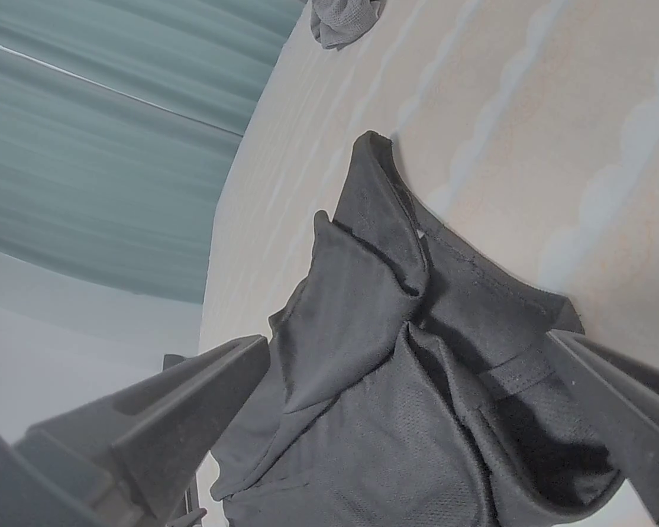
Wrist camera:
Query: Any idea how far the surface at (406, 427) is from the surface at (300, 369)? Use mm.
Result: 135 mm
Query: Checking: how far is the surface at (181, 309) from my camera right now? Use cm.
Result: 258.0 cm
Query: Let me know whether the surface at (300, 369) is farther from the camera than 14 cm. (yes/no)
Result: Yes
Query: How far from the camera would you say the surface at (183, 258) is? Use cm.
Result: 230.1 cm
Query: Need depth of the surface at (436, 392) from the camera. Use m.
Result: 0.126 m
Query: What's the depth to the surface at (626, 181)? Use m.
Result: 0.071 m
